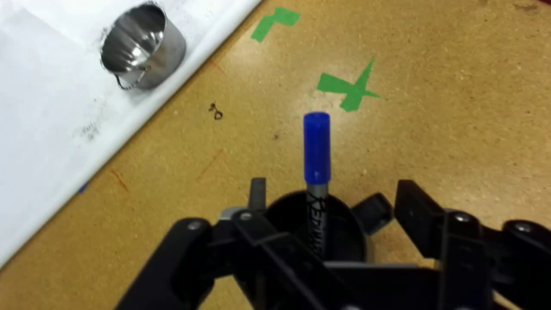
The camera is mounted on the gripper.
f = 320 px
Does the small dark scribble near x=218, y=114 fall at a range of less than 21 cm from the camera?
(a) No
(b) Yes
(a) No
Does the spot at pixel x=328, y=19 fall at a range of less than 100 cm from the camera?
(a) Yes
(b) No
(a) Yes
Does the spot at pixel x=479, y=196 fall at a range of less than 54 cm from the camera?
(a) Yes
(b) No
(a) Yes
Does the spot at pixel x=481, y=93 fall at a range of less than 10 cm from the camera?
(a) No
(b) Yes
(a) No
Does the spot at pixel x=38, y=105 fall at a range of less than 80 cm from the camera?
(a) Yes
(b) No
(a) Yes
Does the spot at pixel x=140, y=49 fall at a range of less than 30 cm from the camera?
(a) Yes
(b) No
(b) No
